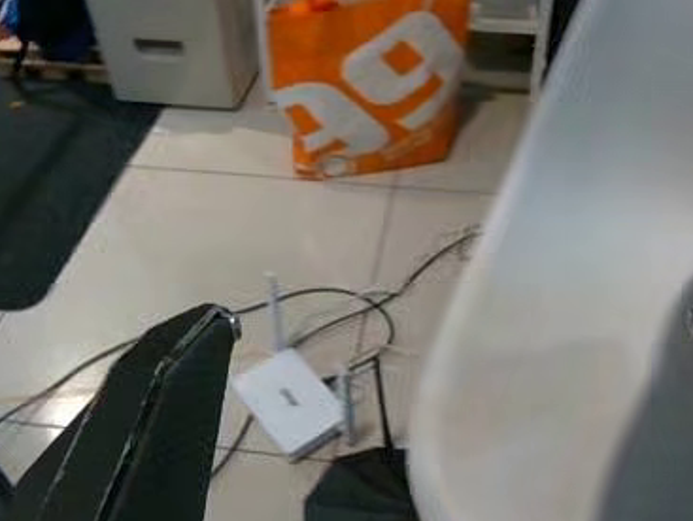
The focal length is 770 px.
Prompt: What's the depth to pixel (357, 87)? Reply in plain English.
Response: The camera is 1285 millimetres from pixel (357, 87).

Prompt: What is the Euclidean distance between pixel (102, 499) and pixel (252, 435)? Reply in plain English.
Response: Around 1007 millimetres, point to point.

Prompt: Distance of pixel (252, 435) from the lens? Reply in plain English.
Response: About 1053 millimetres from the camera.

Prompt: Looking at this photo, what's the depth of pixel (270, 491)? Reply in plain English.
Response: Estimated at 997 millimetres.

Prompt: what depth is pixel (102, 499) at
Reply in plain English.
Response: The camera is 73 millimetres from pixel (102, 499).

